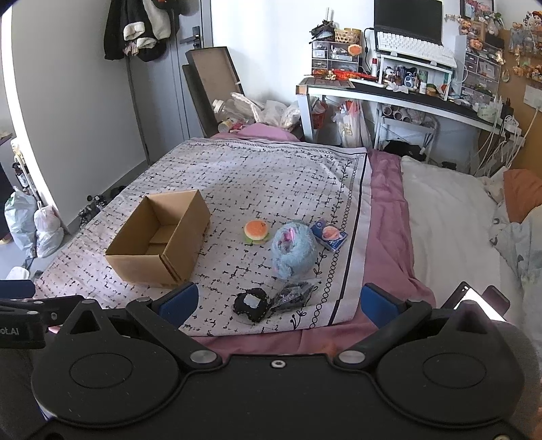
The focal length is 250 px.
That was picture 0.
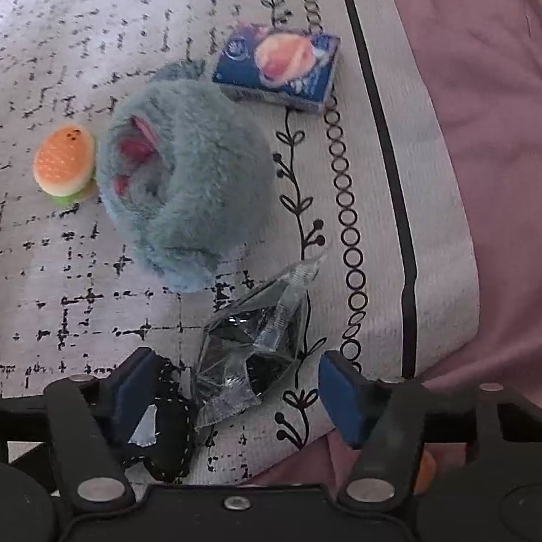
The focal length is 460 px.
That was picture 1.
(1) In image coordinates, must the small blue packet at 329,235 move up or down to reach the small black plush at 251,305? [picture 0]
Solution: Down
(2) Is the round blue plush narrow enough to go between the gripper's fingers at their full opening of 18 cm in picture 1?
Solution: Yes
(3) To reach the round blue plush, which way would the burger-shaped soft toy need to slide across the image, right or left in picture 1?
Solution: Right
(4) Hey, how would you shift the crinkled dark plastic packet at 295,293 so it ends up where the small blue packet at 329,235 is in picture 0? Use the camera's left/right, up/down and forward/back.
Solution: 8.0 cm right, 8.2 cm up, 14.0 cm forward
